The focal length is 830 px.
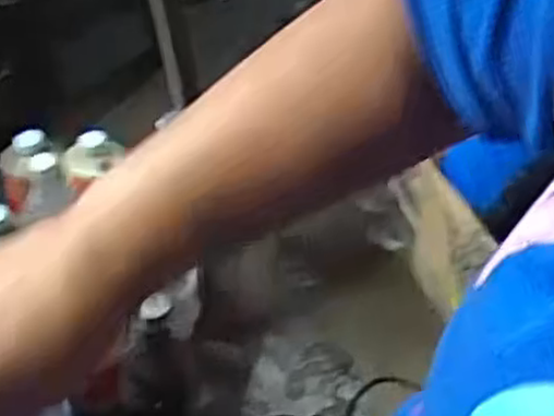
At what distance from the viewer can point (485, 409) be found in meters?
0.20

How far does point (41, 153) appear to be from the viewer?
0.97 meters

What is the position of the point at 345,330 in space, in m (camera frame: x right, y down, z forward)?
(0.080, 0.142, 0.992)

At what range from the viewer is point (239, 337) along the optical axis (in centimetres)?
101.7

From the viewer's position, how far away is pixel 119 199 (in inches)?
14.53

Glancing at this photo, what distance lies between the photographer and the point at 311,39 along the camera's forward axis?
13.87 inches

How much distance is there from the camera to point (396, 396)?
96.5 cm

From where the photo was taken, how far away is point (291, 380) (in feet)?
3.16

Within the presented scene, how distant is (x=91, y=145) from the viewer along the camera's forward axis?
1.00 meters

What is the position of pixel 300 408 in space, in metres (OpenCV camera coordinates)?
(0.026, 0.221, 0.942)

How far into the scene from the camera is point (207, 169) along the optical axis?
14.54 inches

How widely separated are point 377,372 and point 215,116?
26.30 inches

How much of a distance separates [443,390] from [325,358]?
0.75 metres

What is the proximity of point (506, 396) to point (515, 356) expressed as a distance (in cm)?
1.0

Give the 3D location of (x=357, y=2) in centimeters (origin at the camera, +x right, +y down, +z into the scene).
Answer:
(3.5, -9.0, 35.4)

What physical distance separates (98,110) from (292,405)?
2.221 ft

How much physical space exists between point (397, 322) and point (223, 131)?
68.2cm

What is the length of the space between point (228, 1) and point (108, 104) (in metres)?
0.43
